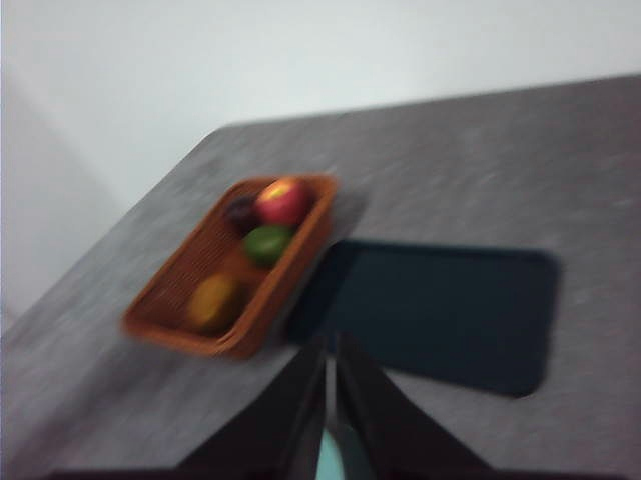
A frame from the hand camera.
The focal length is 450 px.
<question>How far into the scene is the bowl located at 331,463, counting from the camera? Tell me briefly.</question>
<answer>Roughly 34.6 centimetres.</answer>
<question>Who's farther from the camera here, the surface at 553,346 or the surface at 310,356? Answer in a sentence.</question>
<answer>The surface at 553,346 is deeper.</answer>
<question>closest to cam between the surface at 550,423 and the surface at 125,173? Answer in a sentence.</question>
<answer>The surface at 550,423 is nearer.</answer>
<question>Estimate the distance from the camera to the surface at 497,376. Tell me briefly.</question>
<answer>About 38.2 centimetres from the camera.</answer>
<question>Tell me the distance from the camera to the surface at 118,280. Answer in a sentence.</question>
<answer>The depth is 72.9 centimetres.</answer>
